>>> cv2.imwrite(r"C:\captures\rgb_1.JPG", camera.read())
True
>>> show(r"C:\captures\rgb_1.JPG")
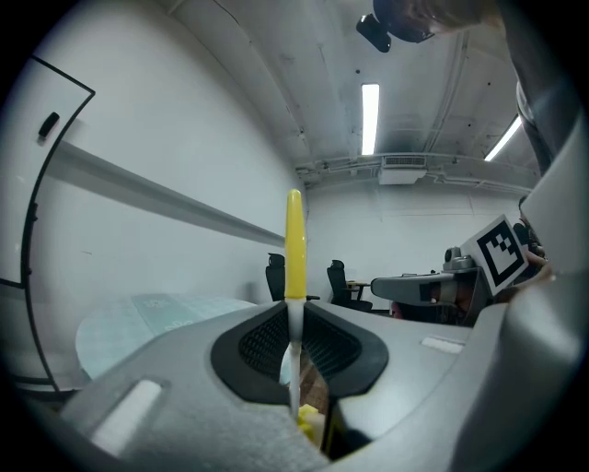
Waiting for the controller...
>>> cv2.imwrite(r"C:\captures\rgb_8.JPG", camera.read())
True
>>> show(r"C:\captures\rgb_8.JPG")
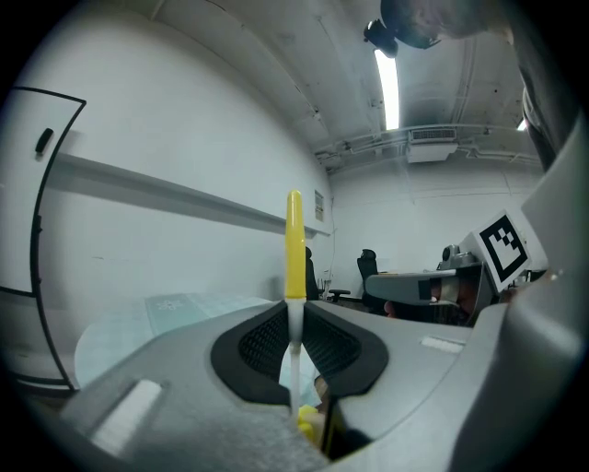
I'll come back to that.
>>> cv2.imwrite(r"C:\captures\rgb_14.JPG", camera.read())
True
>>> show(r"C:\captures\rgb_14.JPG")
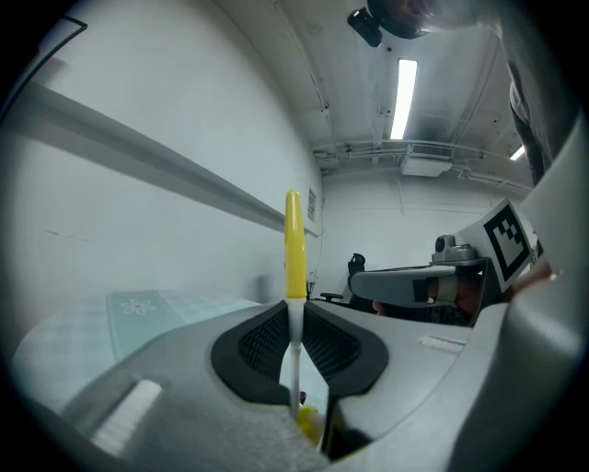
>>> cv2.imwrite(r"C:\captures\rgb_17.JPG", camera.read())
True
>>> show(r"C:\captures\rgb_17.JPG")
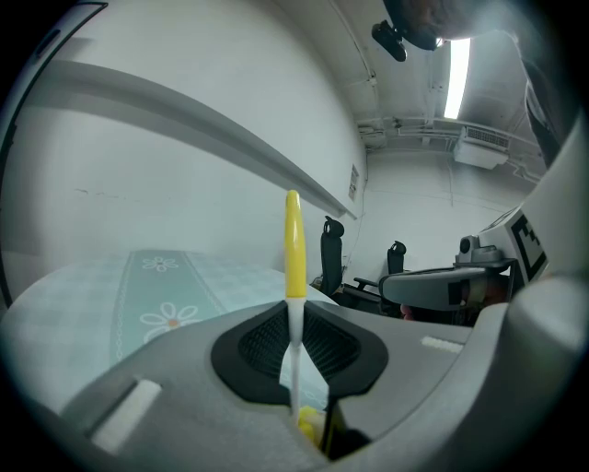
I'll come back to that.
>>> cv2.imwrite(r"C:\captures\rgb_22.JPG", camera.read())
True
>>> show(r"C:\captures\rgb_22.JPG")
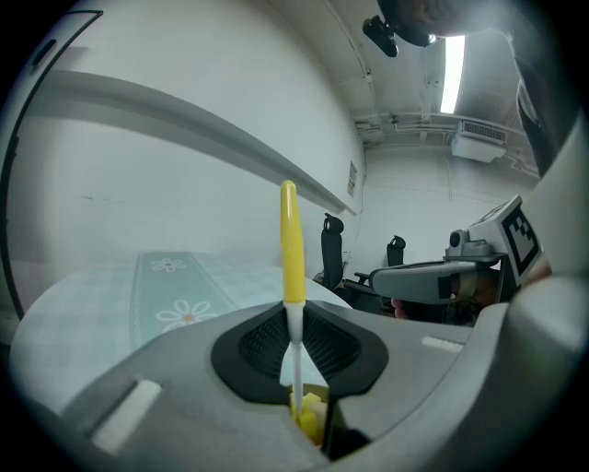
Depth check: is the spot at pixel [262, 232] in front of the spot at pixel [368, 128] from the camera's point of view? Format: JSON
{"result": true}
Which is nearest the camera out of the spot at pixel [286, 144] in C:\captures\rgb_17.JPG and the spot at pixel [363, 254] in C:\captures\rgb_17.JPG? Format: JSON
{"result": "spot at pixel [286, 144] in C:\\captures\\rgb_17.JPG"}
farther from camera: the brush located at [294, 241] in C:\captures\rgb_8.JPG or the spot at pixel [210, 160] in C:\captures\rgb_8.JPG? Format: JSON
{"result": "spot at pixel [210, 160] in C:\\captures\\rgb_8.JPG"}
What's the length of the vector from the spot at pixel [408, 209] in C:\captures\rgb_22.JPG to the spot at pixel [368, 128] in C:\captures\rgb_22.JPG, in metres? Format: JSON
{"result_m": 1.74}
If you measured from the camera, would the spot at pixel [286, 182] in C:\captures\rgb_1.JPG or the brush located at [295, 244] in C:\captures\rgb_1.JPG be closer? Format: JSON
{"result": "brush located at [295, 244] in C:\\captures\\rgb_1.JPG"}
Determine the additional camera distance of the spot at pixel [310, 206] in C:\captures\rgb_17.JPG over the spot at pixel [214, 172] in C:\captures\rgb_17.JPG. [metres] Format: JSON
{"result_m": 0.89}
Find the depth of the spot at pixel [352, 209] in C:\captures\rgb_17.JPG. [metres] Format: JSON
{"result_m": 2.36}
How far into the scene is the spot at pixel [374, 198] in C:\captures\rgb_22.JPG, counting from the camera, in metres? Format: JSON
{"result_m": 2.63}
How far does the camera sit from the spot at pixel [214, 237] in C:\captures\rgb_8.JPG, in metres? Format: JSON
{"result_m": 1.12}
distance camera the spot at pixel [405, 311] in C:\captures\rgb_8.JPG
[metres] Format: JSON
{"result_m": 0.14}
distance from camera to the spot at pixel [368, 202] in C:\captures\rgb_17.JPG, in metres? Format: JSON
{"result_m": 2.69}
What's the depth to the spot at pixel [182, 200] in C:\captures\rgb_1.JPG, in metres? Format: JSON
{"result_m": 0.95}
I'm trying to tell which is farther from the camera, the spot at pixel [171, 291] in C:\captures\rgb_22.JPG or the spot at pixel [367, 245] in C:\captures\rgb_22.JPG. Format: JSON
{"result": "spot at pixel [367, 245] in C:\\captures\\rgb_22.JPG"}
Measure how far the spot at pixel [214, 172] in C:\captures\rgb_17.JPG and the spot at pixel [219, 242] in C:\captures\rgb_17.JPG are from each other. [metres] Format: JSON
{"result_m": 0.45}
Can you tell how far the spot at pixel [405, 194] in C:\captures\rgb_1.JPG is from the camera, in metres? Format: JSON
{"result_m": 2.83}
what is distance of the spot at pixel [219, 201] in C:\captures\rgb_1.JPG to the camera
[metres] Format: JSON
{"result_m": 1.18}
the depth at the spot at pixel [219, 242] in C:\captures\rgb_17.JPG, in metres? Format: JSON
{"result_m": 0.85}
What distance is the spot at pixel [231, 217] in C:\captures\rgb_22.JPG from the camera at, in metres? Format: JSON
{"result_m": 0.91}
